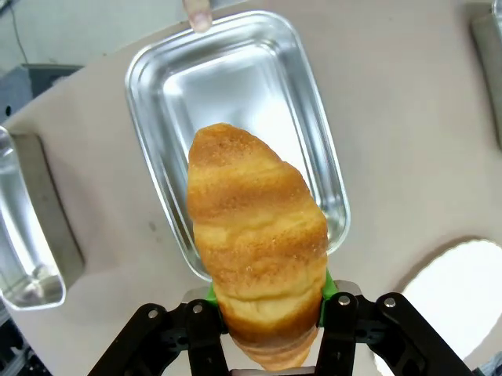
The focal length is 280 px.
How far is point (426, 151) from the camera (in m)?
0.246
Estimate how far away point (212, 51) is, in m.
0.207
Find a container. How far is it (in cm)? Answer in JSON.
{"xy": [154, 70], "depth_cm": 19.6}
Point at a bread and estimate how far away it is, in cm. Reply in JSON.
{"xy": [257, 248], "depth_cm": 9.9}
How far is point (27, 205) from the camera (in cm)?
25.8
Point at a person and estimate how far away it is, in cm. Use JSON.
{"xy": [198, 15], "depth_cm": 16.4}
